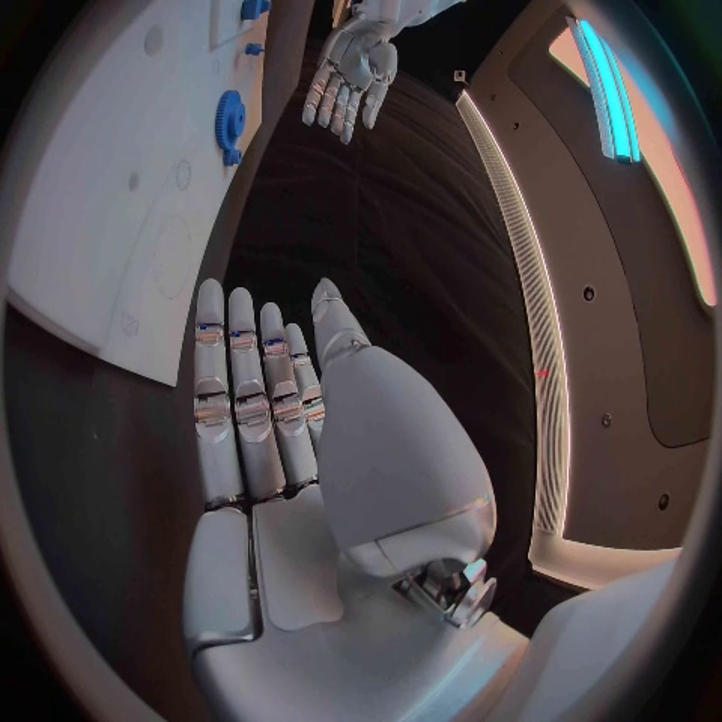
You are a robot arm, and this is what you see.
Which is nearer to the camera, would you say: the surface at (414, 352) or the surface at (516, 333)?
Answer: the surface at (414, 352)
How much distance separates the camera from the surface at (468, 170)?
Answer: 1225 mm
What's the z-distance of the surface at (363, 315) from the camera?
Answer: 684 mm
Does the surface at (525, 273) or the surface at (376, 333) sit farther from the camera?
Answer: the surface at (525, 273)
